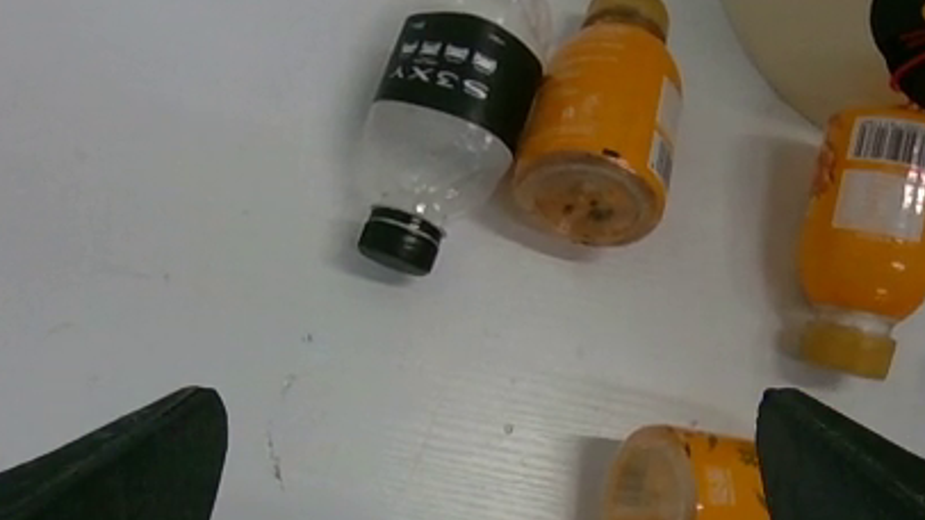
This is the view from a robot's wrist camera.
Q: Pushing the barcoded orange bottle near <880, 217> away from the lone orange bottle near <689, 509>: left or right, camera view?
A: Right
Q: With the camera held level facing north, which way from centre lies the barcoded orange bottle near <880, 217>, west or east?
A: East
Q: Would the test x > width / 2 evaluate to true for the lone orange bottle near <689, 509>?
A: Yes
